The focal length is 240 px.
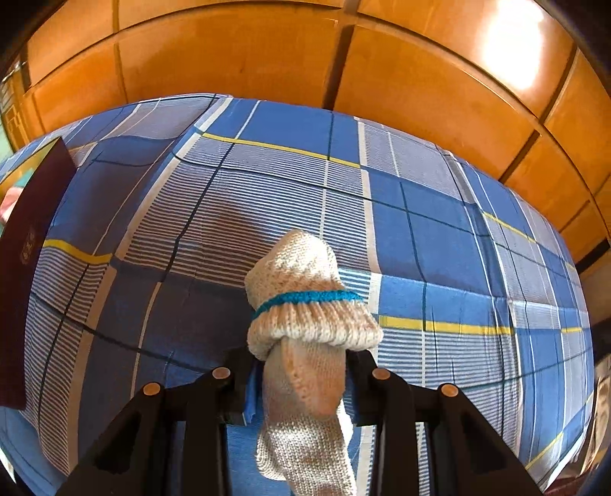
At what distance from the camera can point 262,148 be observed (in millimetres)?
205

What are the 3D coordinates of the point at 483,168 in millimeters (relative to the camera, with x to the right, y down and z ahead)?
(357, -192, 325)

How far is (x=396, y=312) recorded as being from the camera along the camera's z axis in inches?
5.71

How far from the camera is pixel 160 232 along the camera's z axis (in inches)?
5.51

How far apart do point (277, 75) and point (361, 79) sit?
124 millimetres

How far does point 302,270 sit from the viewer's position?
0.093 metres

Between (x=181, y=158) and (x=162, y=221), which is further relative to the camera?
(x=181, y=158)

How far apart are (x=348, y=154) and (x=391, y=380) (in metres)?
0.221

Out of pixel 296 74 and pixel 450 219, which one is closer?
pixel 450 219

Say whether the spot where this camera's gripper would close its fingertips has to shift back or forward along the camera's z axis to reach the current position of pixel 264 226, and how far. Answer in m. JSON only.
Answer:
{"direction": "forward", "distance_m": 0.031}

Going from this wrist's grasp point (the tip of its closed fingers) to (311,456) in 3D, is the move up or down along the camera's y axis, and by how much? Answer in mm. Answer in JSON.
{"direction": "down", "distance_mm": 24}

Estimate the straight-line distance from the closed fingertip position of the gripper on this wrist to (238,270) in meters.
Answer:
0.053

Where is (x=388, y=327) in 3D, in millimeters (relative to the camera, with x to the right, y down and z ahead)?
(56, 39, 139)

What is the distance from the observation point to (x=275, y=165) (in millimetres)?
195

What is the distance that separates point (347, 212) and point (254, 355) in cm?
13.5

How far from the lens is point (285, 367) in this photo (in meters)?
0.072

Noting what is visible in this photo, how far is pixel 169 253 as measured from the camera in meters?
0.134

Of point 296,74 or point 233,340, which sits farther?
point 296,74

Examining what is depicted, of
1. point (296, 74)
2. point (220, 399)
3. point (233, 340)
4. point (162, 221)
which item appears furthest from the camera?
point (296, 74)

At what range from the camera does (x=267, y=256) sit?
0.320ft

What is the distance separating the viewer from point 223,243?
0.146 m

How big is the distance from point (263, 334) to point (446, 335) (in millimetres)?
137

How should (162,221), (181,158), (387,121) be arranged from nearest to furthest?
(162,221) → (181,158) → (387,121)

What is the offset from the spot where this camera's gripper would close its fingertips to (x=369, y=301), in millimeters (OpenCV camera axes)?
(44, -14, 17)

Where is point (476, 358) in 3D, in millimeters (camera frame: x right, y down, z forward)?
(138, 72, 135)

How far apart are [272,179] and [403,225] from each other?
0.118m

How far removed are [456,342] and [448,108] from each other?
35.0 centimetres
